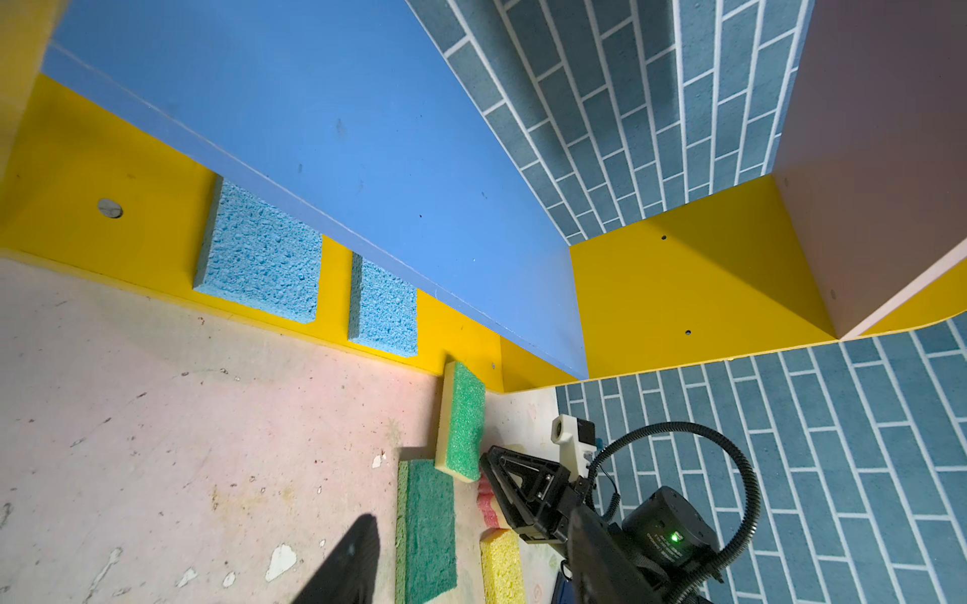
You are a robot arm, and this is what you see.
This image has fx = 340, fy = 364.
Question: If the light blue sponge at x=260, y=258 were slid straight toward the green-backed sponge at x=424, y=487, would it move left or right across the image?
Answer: right

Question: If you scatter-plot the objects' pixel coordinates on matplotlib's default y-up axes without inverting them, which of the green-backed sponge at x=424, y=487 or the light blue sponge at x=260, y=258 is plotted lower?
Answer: the light blue sponge

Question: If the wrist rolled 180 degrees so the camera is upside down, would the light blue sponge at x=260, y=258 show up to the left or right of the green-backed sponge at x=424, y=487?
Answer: right

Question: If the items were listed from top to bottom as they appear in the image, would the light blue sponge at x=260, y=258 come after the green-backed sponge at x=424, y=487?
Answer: no

